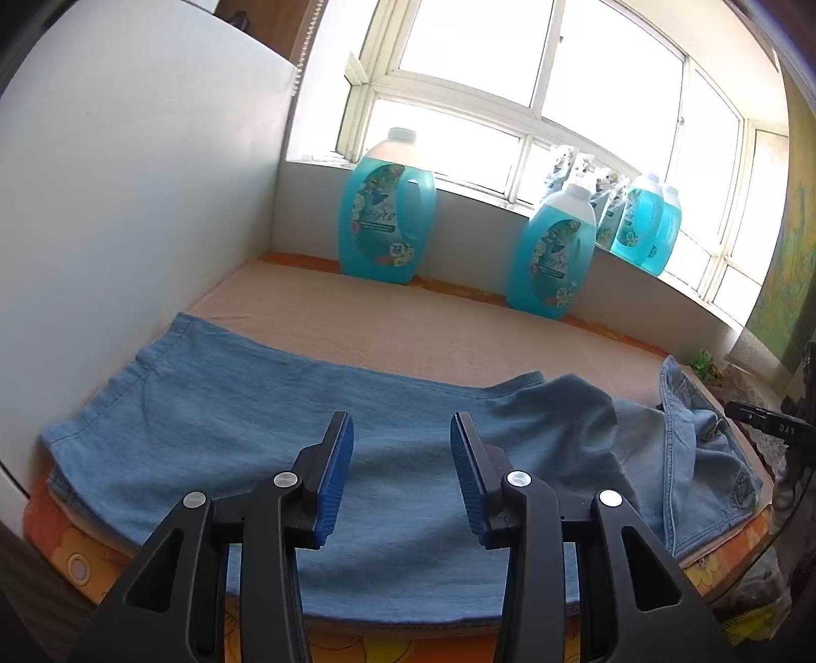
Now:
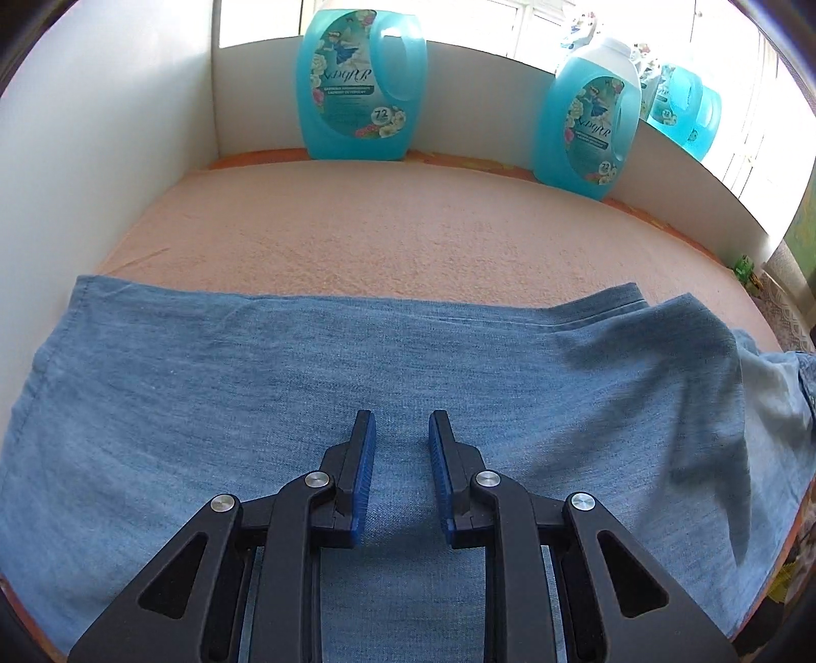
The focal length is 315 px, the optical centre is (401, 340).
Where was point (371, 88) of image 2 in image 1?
[393, 228]
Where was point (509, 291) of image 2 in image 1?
[463, 378]
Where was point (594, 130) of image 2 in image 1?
[553, 264]
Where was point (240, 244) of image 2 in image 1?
[301, 327]
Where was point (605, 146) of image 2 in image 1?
[562, 276]
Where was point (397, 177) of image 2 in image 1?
[403, 298]
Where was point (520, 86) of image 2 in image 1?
[501, 229]
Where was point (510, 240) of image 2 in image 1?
[472, 349]
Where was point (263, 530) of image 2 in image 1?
on the gripper
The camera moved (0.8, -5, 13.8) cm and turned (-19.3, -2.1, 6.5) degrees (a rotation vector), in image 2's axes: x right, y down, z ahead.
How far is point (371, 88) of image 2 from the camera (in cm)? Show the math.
Same point in image 1: (393, 228)
Lens distortion: too large to triangulate
Depth ≈ 28.5 cm
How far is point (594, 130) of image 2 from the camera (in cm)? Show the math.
Same point in image 1: (553, 264)
Lens distortion: too large to triangulate
Depth ≈ 30.4 cm
